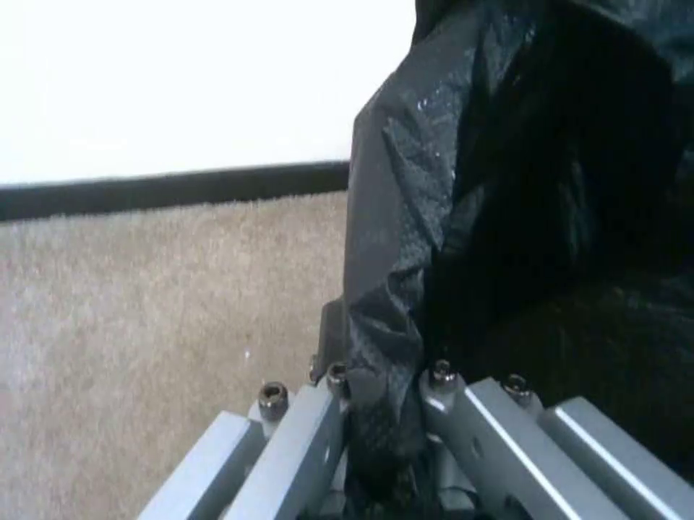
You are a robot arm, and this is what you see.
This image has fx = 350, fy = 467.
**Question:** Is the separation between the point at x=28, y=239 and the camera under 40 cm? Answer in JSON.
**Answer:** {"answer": false}

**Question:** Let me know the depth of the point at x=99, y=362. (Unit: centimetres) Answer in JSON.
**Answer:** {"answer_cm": 47.8}

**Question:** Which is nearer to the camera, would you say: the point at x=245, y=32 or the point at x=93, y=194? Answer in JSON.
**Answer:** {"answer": "point at x=245, y=32"}

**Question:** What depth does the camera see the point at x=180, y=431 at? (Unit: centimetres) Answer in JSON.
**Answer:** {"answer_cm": 45.2}

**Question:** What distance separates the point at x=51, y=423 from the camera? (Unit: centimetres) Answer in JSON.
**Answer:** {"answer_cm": 43.8}

